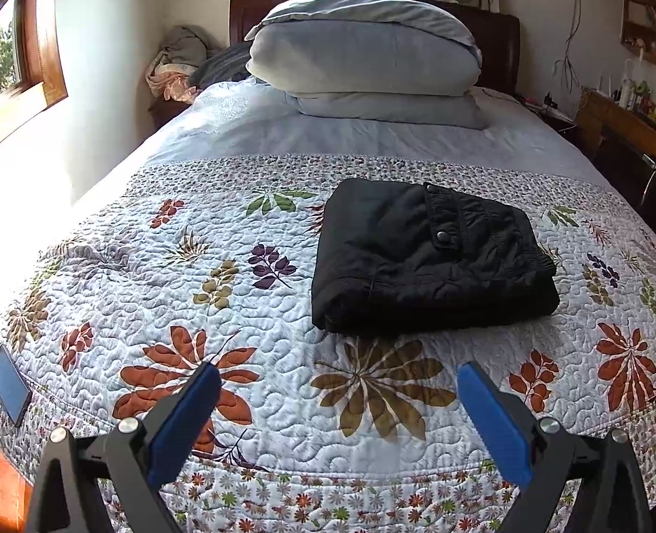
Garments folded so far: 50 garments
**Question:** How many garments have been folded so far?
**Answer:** So far, 50 garments have been folded.

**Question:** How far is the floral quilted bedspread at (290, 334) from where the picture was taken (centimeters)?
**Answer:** roughly 32.6 cm

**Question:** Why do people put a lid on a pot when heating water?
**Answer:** A lid keeps the heat in, so the water boils faster.

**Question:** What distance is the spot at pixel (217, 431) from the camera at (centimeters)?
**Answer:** roughly 24.0 cm

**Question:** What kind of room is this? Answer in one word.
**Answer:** Bedroom

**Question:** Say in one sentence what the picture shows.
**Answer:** The picture shows a robot gripper in front of a bed with a folded black garment on a leaf-patterned quilt.

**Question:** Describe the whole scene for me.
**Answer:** A folded black garment lies on a bed covered with a white quilt patterned with leaves and flowers. Grey pillows are stacked at the head of the bed, with a window on the left and wooden furniture on the right. Two dark gripper jaws with blue pads reach in from the bottom of the view.

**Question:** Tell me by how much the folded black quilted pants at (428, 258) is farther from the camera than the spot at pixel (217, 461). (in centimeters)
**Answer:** roughly 11.6 cm

